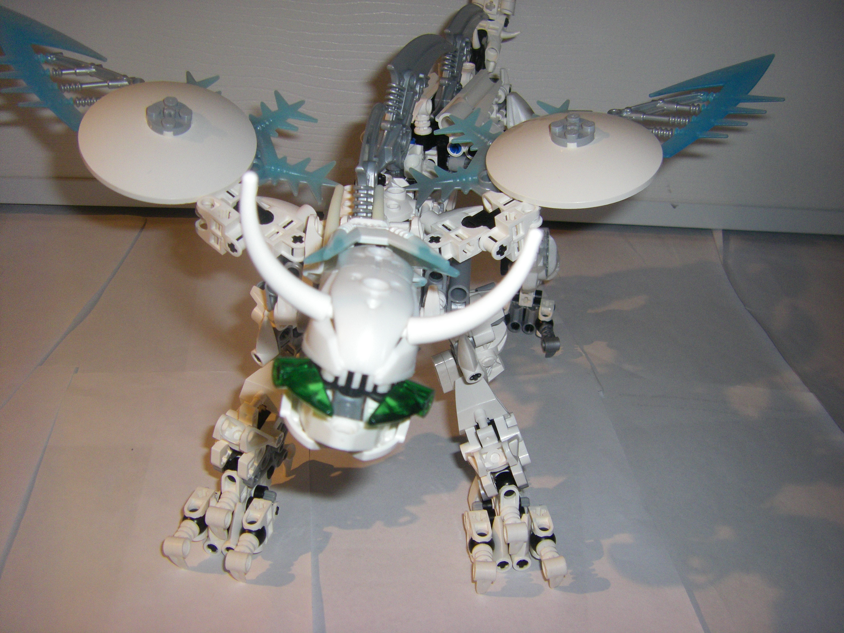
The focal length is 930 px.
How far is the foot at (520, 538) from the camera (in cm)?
37.4
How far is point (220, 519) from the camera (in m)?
0.357
